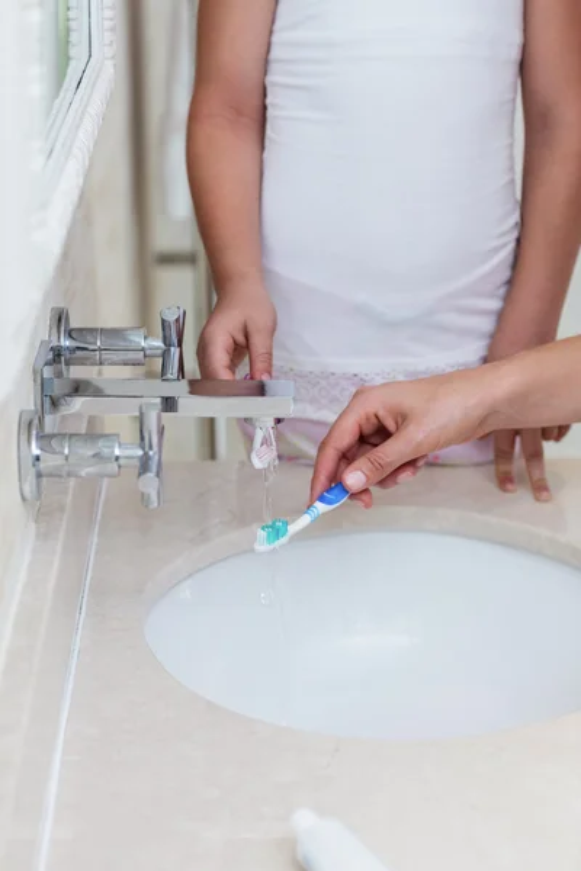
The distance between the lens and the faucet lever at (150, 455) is 1.26 m.
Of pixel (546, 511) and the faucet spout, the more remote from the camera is pixel (546, 511).
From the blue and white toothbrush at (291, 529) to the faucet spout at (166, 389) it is 0.16 m.
